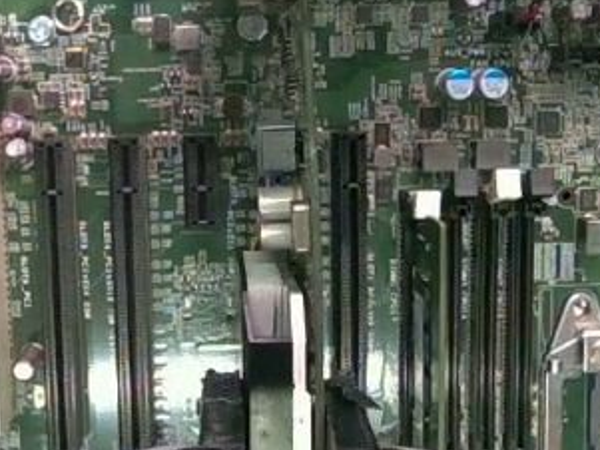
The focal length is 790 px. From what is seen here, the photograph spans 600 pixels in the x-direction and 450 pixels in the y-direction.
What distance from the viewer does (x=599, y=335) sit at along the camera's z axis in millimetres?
234

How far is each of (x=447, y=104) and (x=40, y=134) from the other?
0.375ft

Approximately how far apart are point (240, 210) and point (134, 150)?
0.034 metres

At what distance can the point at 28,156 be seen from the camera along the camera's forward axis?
8.33 inches

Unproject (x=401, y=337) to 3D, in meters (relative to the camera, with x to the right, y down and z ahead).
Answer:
(0.029, 0.032, 0.231)

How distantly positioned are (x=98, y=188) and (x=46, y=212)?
16mm

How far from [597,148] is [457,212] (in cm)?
4.6

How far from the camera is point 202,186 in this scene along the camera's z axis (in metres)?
0.217

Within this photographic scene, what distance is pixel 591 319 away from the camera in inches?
9.25

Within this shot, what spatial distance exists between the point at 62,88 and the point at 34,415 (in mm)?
94

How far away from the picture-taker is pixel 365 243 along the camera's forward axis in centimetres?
22.5

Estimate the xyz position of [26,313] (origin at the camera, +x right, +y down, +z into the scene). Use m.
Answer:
(-0.078, 0.025, 0.221)

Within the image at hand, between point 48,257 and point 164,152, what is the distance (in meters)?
0.044

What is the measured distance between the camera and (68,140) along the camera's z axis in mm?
214

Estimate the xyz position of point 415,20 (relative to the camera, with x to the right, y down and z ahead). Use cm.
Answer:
(3.2, -5.7, 21.8)

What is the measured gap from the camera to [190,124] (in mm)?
218

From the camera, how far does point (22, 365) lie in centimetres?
21.9

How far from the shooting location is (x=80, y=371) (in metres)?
0.225
